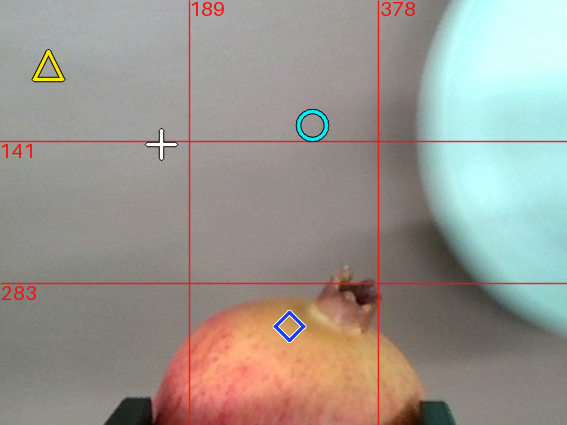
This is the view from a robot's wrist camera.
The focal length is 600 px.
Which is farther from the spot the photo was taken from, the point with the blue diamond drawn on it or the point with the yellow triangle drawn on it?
The point with the yellow triangle drawn on it.
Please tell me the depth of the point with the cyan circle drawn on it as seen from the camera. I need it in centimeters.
30.5 centimeters.
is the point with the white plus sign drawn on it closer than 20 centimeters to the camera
No.
